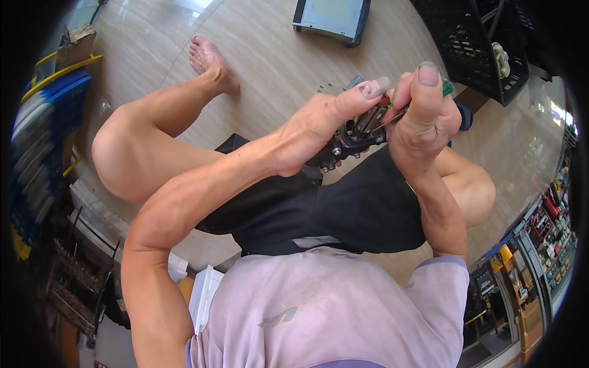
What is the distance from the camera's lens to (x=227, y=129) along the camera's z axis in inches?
23.37

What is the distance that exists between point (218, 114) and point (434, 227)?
2.121 feet

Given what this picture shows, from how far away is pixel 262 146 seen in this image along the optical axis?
0.594 ft

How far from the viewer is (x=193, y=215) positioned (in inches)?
7.80

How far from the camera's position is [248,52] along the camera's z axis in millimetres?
435

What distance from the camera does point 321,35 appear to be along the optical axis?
1.314 ft

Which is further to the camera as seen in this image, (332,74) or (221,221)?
(332,74)

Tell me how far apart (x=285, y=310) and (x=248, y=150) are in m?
0.17

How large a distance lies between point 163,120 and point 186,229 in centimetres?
18.0

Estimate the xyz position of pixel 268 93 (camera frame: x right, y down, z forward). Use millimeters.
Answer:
(-85, -299, 536)

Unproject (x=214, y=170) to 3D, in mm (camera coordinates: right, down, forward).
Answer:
(-87, -20, 187)

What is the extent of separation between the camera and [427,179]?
16.9cm

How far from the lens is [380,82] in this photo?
0.368 ft

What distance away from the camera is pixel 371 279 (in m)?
0.24

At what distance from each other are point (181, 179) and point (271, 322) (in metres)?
0.19

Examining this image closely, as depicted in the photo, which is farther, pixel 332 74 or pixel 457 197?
pixel 332 74

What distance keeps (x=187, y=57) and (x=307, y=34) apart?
37.5cm

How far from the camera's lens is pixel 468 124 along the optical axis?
469 mm

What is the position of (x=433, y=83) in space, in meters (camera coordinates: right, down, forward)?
(0.097, -0.074, 0.089)

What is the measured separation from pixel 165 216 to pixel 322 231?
281mm
